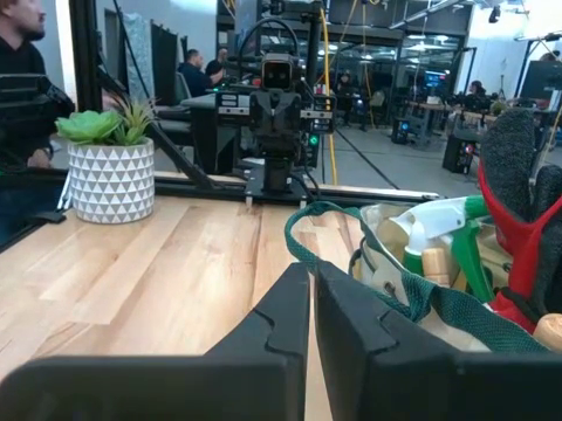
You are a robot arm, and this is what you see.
Q1. Nudging the bag at (461,322) so it sits nearer the image's vertical centre line means moving it which way, right or left? Return JSON.
A1. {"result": "left"}

Q2. After a vertical flip of this frame, where would the bag at (461,322) appear: left or right? Return JSON.
A2. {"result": "right"}

